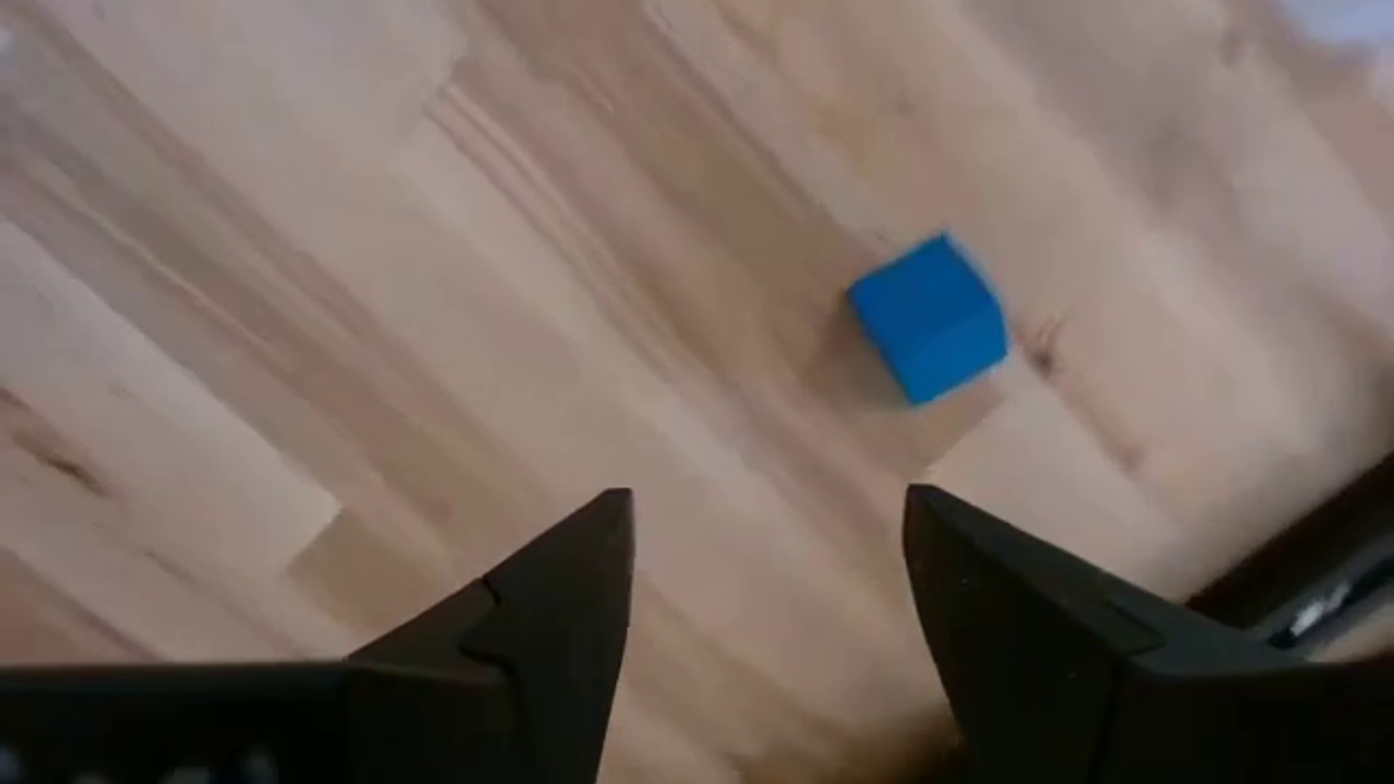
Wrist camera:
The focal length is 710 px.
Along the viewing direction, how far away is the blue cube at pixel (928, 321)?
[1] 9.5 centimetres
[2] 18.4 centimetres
2
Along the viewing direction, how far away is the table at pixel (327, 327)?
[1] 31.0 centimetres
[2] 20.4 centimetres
2
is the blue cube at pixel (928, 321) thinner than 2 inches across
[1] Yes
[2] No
1
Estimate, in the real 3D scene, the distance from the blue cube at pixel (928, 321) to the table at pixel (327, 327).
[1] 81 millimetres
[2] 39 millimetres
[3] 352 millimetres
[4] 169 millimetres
4
